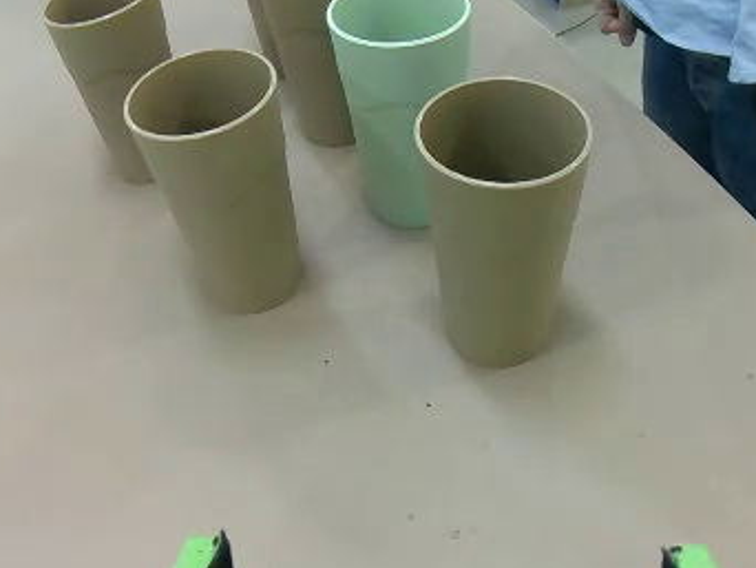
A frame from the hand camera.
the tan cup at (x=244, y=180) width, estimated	72 mm
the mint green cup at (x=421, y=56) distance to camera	441 mm
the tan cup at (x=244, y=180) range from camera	434 mm
